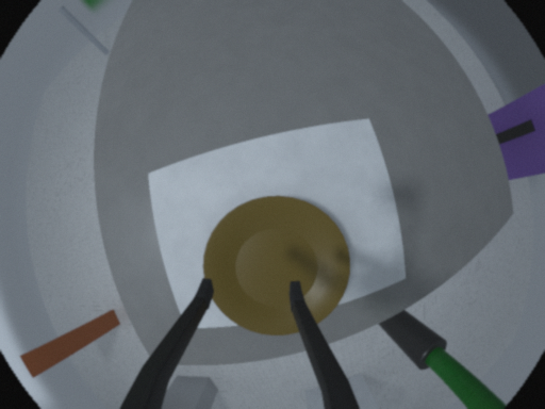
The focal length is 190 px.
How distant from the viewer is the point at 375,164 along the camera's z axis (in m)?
0.272

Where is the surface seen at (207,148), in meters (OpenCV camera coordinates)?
(-0.104, -0.089, 0.284)

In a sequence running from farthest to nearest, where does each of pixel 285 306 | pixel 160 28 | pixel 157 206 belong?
pixel 160 28
pixel 157 206
pixel 285 306

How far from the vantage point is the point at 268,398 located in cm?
112.1

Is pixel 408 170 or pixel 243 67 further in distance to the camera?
pixel 243 67

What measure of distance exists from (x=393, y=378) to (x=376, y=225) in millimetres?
2184

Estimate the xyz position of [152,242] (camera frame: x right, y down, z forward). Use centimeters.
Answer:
(-20.4, 6.4, 27.9)

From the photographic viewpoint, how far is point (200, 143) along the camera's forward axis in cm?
28.5

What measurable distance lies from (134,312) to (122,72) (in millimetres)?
576

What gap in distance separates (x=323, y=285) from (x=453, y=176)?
347 millimetres

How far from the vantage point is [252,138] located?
0.282m

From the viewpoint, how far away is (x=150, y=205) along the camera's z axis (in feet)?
0.928

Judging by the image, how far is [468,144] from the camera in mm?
267

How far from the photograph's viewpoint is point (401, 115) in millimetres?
276

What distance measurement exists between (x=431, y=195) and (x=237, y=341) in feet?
1.407

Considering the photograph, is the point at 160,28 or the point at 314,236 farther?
the point at 160,28

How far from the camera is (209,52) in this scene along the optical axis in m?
0.298

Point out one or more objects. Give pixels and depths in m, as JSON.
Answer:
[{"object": "plate", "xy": [273, 259], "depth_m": 0.265}]
